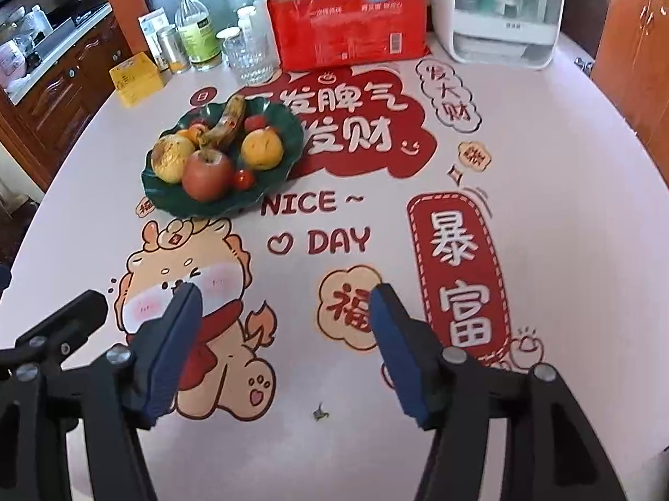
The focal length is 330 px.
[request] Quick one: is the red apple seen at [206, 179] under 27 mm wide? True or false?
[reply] False.
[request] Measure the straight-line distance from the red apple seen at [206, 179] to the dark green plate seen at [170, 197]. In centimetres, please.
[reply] Roughly 8.0 cm in a straight line.
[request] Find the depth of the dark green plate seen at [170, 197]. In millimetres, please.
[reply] Estimated at 440 mm.
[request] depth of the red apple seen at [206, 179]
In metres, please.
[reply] The depth is 0.395 m.
